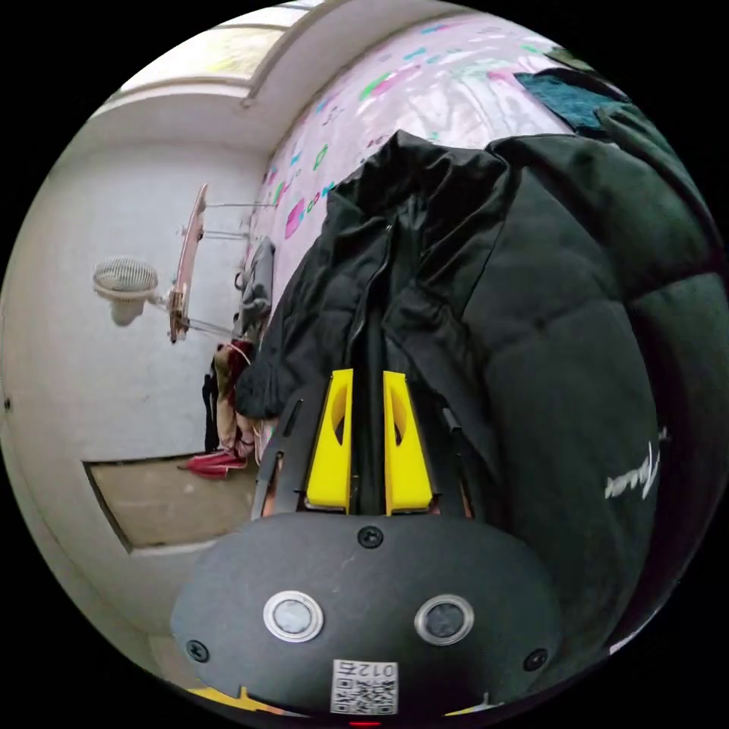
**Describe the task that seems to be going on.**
The gripper seems to be handling a garment, perhaps to fold or tidy it.

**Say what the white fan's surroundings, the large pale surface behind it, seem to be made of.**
Painted plaster or concrete

**How far do you reckon the spot at column 547, row 319 is from the point at column 371, row 241?**
237 millimeters

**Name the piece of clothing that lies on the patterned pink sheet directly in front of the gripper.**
A black puffy jacket

